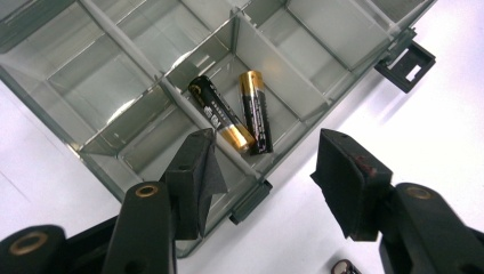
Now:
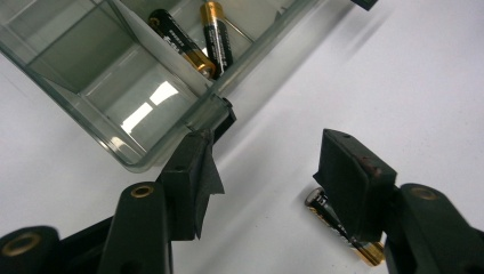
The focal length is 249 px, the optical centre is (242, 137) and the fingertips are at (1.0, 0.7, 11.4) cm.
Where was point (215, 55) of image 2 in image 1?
[254, 127]
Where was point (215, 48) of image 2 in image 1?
[254, 120]
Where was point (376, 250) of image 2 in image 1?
out of view
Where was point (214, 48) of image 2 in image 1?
[253, 120]
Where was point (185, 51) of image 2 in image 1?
[227, 126]
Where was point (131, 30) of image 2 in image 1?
[172, 96]
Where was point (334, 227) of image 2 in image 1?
out of view
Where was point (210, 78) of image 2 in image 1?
[249, 152]
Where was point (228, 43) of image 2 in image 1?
[267, 114]
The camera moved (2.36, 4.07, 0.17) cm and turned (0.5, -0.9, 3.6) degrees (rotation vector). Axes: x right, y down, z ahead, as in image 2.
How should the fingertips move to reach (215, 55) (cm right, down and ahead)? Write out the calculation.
Same point in image 1: (254, 127)
Lens distortion: small
With the camera's turn undone = (254, 127) rotated by (-0.5, 0.9, -3.6) degrees = (257, 128)
Disparity in y = 128 - 55 = 73 px
Pixels from centre = 128 - 137 = -9 px
Depth = (focal length * move down - pixels from centre * move ahead) / disparity = (249 * 4.07 - (-9) * 0.17) / 73 = (1013.43 - (-1.53)) / 73 = 1014.96 / 73 = 13.9 cm
Right of the camera = (x - centre x) * depth / focal length = (215 - 242) * 13.9 / 249 = -1.5 cm
Down from the camera = (y - centre y) * depth / focal length = (55 - 137) * 13.9 / 249 = -4.6 cm
Offset = (right, down, depth) - fingertips = (-1.5, -4.6, 13.9) - (1.0, 0.7, 11.4) = (-2.5, -5.3, 2.5) cm
Between the fingers? no
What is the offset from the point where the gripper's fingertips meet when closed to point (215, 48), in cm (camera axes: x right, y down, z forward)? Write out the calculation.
Same point in image 1: (254, 120)
Lens distortion: small
With the camera's turn undone = (254, 120) rotated by (-0.5, 0.9, -3.6) degrees = (257, 121)
Disparity in y = 121 - 48 = 73 px
Pixels from centre = 121 - 137 = -16 px
Depth = (focal length * move down - pixels from centre * move ahead) / disparity = (249 * 4.07 - (-16) * 0.17) / 73 = (1013.43 - (-2.72)) / 73 = 1016.15 / 73 = 13.9 cm
Right of the camera = (x - centre x) * depth / focal length = (215 - 242) * 13.9 / 249 = -1.5 cm
Down from the camera = (y - centre y) * depth / focal length = (48 - 137) * 13.9 / 249 = -5.0 cm
Offset = (right, down, depth) - fingertips = (-1.5, -5.0, 13.9) - (1.0, 0.7, 11.4) = (-2.5, -5.7, 2.5) cm
Between the fingers? no
